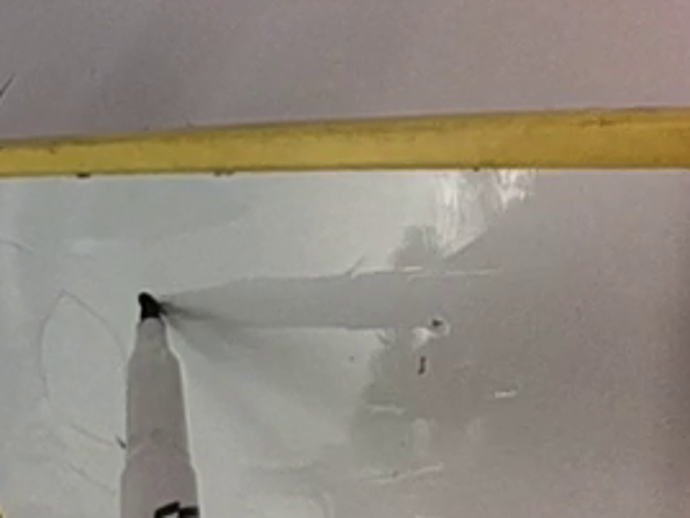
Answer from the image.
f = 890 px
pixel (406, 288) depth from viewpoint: 11.7 centimetres
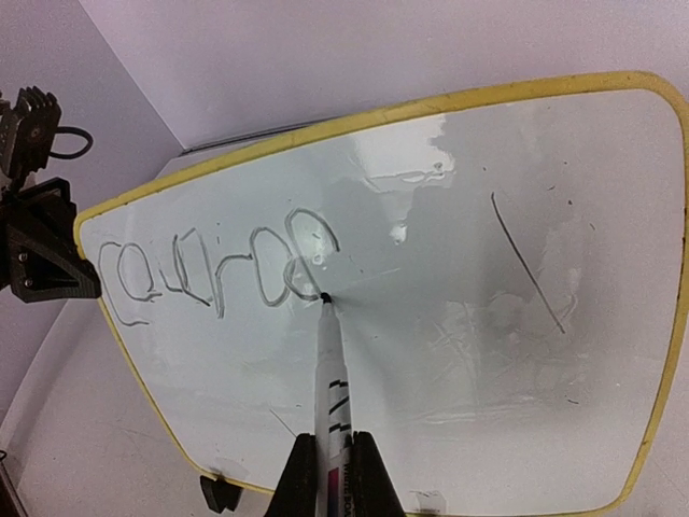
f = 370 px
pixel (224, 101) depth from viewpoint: 65.8 centimetres
